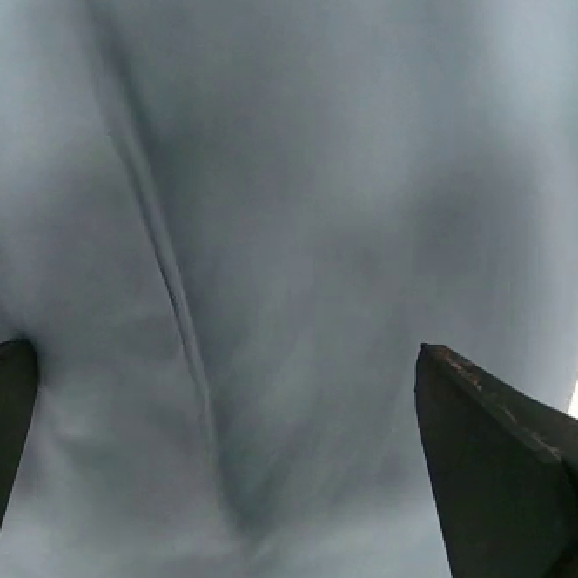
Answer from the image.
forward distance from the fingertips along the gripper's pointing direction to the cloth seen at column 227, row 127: 29 millimeters
